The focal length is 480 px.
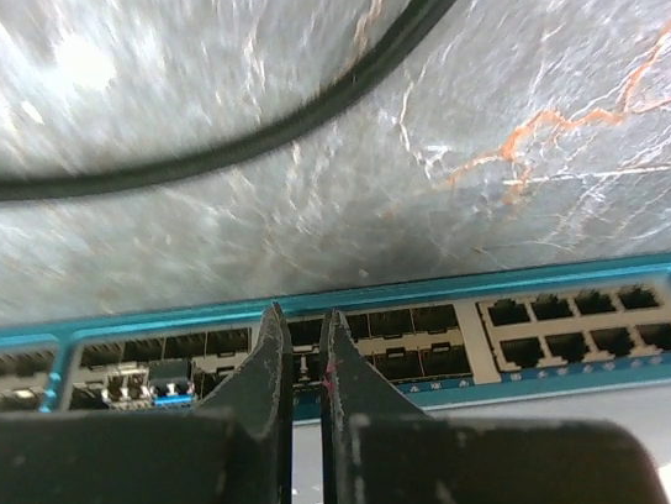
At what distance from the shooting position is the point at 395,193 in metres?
0.133

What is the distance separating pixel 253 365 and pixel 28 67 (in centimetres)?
7.6

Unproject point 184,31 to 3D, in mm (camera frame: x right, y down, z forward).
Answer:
(-30, -43, 94)

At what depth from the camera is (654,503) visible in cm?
3.1

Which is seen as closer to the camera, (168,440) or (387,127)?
(168,440)

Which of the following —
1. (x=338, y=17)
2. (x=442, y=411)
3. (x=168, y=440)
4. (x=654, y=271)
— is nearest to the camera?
(x=168, y=440)

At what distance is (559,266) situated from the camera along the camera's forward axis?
0.546 feet

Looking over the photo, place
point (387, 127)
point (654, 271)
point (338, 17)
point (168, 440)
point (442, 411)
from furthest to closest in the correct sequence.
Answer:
1. point (654, 271)
2. point (442, 411)
3. point (387, 127)
4. point (338, 17)
5. point (168, 440)

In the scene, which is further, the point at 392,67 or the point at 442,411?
the point at 442,411

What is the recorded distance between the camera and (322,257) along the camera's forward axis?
152mm

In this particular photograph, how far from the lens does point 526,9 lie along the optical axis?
0.098m

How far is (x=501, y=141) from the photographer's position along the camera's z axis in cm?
12.3

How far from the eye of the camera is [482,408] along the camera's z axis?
13.9cm

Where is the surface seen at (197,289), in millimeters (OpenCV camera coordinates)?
(-45, 12, 158)

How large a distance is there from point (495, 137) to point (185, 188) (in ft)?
0.262

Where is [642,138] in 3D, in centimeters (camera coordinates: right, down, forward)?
(7.9, -2.9, 12.7)

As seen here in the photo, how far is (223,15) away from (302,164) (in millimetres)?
40

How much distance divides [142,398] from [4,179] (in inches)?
2.93

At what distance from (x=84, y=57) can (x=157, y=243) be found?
0.188 ft

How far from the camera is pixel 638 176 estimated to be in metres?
0.137

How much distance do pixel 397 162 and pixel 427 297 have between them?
0.055 metres

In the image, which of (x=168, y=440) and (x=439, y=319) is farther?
(x=439, y=319)

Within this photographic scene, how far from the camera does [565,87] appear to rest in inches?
4.44
